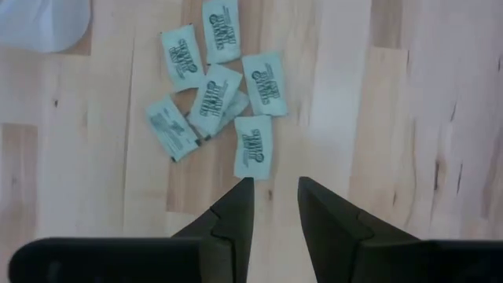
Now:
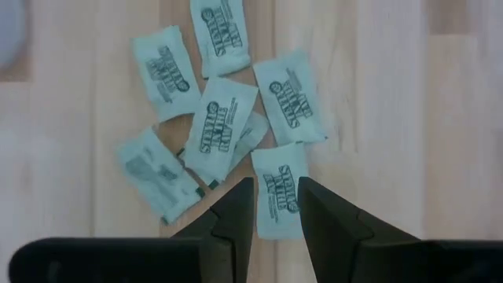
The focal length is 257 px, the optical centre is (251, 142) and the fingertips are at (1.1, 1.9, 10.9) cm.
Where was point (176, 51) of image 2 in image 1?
[190, 43]
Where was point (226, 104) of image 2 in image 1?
[220, 84]
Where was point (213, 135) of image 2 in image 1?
[209, 104]
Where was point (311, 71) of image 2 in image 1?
[282, 66]
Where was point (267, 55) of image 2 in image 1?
[253, 51]
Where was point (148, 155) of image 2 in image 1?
[166, 114]
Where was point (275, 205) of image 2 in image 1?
[247, 156]
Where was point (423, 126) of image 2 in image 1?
[358, 112]
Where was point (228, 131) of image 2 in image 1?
[220, 102]
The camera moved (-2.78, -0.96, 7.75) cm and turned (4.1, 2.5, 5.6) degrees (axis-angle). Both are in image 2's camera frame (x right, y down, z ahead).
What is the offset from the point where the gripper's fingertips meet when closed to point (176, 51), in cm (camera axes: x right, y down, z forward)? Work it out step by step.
Same point in image 1: (190, 43)
Lens distortion: small
Without the rotation = (190, 43) rotated by (-4.1, -2.5, -5.6) degrees = (171, 69)
Shift in y = 69 − 51 = 18 px
Pixels from centre = 69 − 142 = -73 px
Depth = (focal length × move down − pixels from centre × move ahead) ÷ shift = (257 × (-0.96) − (-73) × 7.75) ÷ 18 = (-246.72 − (-565.75)) ÷ 18 = 319.03 ÷ 18 = 17.7 cm
Right of the camera = (x − centre x) × depth ÷ focal length = (176 − 251) × 17.7 ÷ 257 = -5.2 cm
Down from the camera = (y − centre y) × depth ÷ focal length = (51 − 142) × 17.7 ÷ 257 = -6.3 cm
Offset = (right, down, depth) − fingertips = (-5.2, -6.3, 17.7) − (1.1, 1.9, 10.9) = (-6.3, -8.2, 6.8) cm
Between the fingers? no
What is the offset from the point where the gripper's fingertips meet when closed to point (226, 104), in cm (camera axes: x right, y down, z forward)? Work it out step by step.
Same point in image 1: (220, 84)
Lens distortion: small
Without the rotation = (220, 84) rotated by (-4.1, -2.5, -5.6) degrees = (204, 107)
Shift in x = 204 − 226 = -22 px
Pixels from centre = 204 − 251 = -47 px
Depth = (focal length × move right − pixels from centre × move ahead) ÷ shift = (257 × (-2.78) − (-47) × 7.75) ÷ (-22) = (-714.46 − (-364.25)) ÷ (-22) = -350.21 ÷ (-22) = 15.9 cm
Right of the camera = (x − centre x) × depth ÷ focal length = (226 − 251) × 15.9 ÷ 257 = -1.5 cm
Down from the camera = (y − centre y) × depth ÷ focal length = (104 − 142) × 15.9 ÷ 257 = -2.4 cm
Offset = (right, down, depth) − fingertips = (-1.5, -2.4, 15.9) − (1.1, 1.9, 10.9) = (-2.6, -4.3, 5.0) cm
Between the fingers? no
